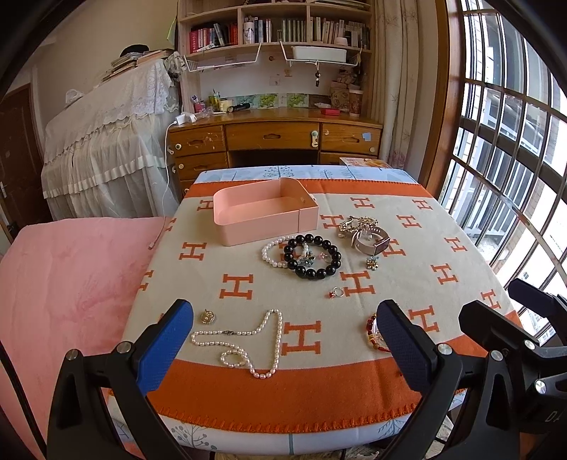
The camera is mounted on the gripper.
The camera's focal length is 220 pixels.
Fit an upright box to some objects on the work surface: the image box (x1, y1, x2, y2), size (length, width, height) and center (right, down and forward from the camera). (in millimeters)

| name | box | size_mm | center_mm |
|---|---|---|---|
| black bead bracelet | [284, 234, 342, 280] | [84, 83, 17] | [44, 41, 332] |

